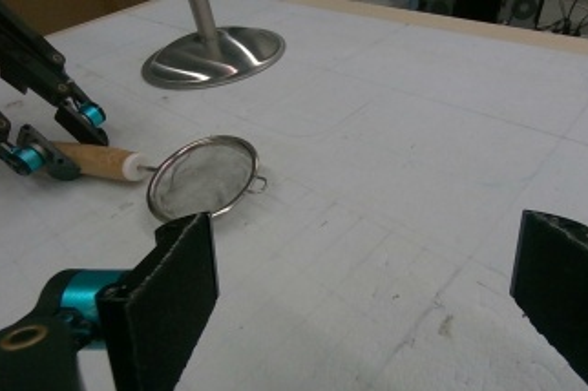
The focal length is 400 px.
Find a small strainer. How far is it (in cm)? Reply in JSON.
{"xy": [205, 176], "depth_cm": 25.5}
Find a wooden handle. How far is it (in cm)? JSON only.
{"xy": [106, 161], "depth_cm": 25.4}
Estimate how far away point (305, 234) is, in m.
0.21
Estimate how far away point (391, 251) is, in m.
0.20
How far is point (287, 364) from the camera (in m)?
0.16
